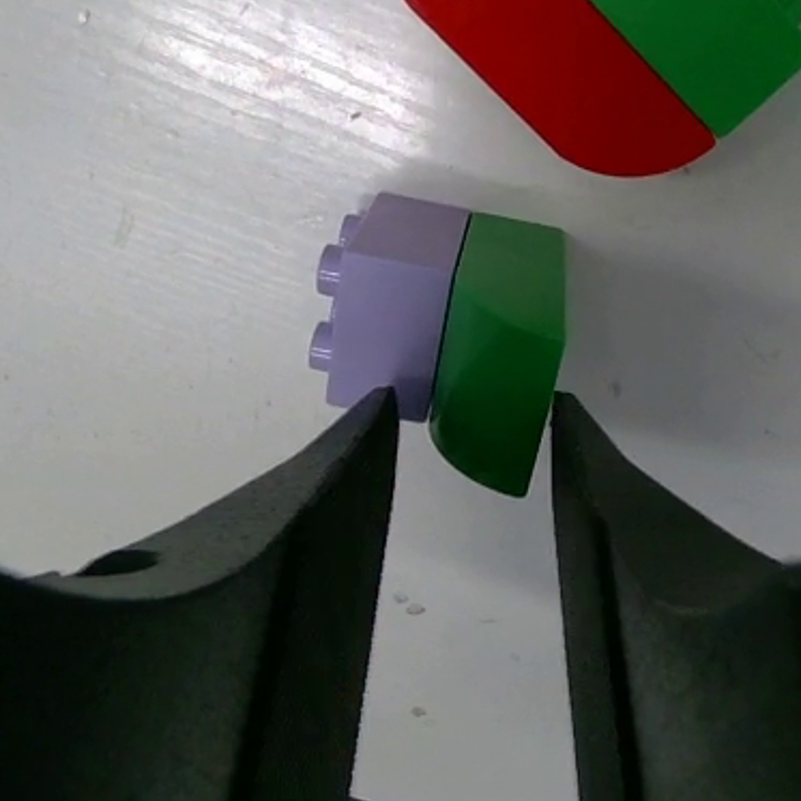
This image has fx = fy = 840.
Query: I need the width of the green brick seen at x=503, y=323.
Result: 0.8 inches
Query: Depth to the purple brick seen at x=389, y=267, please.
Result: 5.6 inches
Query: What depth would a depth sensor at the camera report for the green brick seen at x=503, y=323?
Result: 5.2 inches
